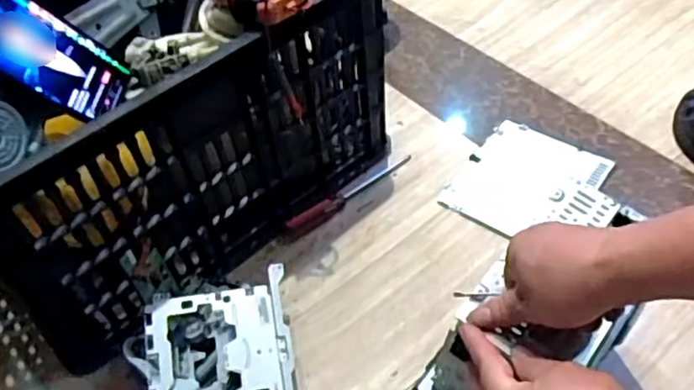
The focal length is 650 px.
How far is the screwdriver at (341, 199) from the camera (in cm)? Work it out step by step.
Edge pixels: (285, 234), (411, 155)
True span across the line of sight ≈ 19.2 cm
Span in pixels = √((411 - 285)² + (234 - 155)²) = 149 px
Depth = focal length × true span / span in pixels = 650 × 19.2 / 149 = 83.8 cm
